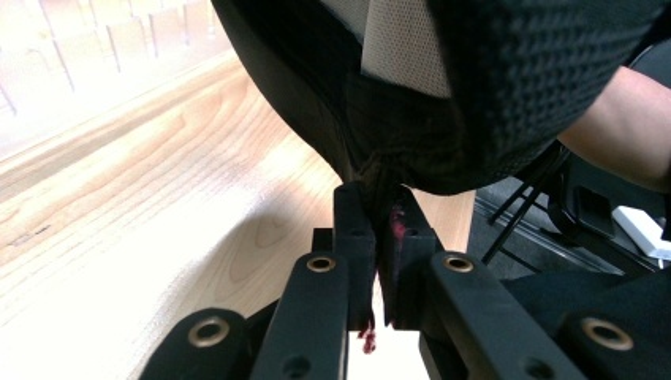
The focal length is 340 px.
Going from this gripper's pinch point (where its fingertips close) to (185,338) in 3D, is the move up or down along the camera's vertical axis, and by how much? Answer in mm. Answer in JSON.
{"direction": "down", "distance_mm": 16}

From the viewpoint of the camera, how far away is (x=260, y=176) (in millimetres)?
275

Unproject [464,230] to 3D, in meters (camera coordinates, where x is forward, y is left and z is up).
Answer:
(0.310, -0.116, -0.036)

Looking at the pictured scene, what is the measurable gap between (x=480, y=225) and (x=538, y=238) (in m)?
0.281

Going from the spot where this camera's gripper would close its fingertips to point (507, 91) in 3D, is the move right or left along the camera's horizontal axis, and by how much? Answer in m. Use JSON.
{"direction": "right", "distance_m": 0.019}

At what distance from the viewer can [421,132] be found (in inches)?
3.09

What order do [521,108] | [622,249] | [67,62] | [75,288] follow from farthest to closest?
[622,249]
[67,62]
[75,288]
[521,108]

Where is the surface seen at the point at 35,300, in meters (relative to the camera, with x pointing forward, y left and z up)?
(0.174, 0.153, -0.056)

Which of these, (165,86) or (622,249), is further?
(622,249)

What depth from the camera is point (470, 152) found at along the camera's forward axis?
6.9cm

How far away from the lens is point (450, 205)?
32.8 centimetres

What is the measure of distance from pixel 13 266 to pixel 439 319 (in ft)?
0.730

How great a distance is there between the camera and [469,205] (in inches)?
13.21

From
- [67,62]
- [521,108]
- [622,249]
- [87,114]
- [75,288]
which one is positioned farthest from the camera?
[622,249]

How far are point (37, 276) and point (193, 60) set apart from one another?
23.8 cm

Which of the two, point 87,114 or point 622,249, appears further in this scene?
point 622,249

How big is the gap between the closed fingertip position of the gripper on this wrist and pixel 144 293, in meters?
0.148

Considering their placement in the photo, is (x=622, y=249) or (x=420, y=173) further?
(x=622, y=249)

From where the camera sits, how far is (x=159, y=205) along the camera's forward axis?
23.1cm

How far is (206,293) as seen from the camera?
20.0cm

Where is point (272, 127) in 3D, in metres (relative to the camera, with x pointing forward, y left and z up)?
(0.322, 0.059, 0.059)

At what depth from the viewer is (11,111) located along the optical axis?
212mm

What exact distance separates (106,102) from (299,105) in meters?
0.230

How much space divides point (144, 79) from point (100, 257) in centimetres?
16.9

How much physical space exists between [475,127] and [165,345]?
65 mm

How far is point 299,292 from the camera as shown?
0.064m

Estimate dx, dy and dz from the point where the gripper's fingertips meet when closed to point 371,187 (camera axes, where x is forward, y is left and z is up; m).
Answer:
(-0.018, 0.000, 0.008)
